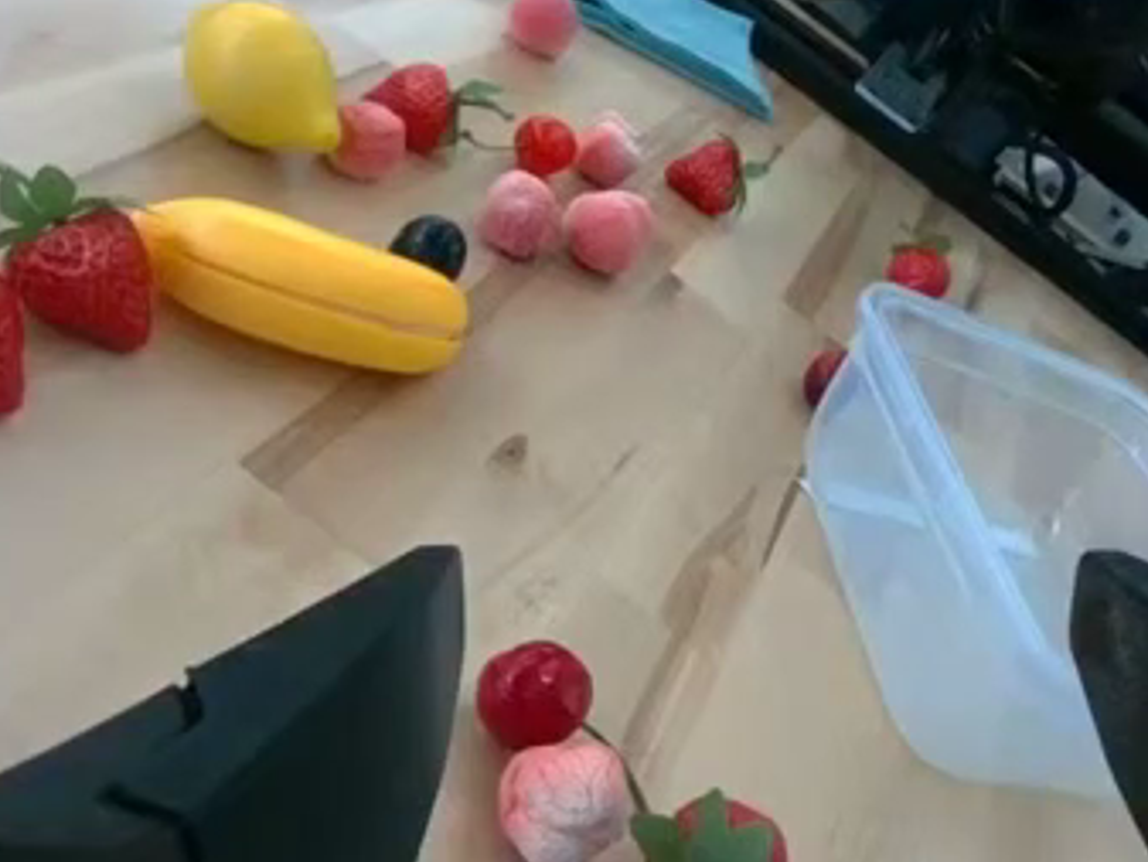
Q1. Ignore everything else; how wide is the banana seen at 274,277?
A1. about 3.6 cm

Q2. Report the longest visible dimension of the banana seen at 274,277.
A2. about 10.2 cm

Q3. If you measured from the camera, would the banana seen at 274,277 or the red cherry seen at 533,686 be closer?
A3. the red cherry

